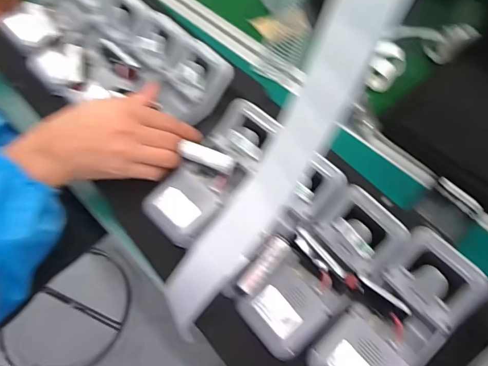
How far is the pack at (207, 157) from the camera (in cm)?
42.1
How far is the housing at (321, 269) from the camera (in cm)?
36.6
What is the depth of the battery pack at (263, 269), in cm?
36.4
